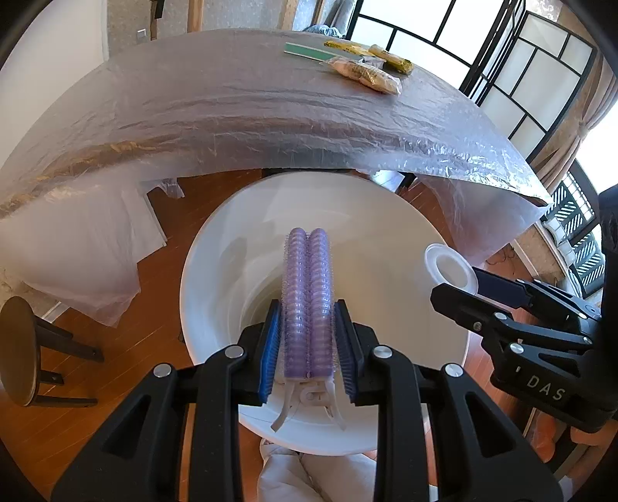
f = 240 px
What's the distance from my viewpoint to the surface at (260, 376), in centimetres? Maybe 7.0 cm.
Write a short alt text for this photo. A black gripper holds a purple ribbed item above a round white container beside a plastic-covered table.
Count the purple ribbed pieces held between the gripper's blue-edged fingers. There are two purple ribbed pieces.
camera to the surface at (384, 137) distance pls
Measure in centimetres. It's about 13.2 cm away.
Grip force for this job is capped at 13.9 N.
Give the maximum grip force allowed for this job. 13.9 N
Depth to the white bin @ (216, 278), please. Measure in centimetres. Close to 20.5 cm.
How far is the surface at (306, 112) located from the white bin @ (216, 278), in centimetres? Straight line: 15.7 cm.
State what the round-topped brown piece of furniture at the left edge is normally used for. Sitting on
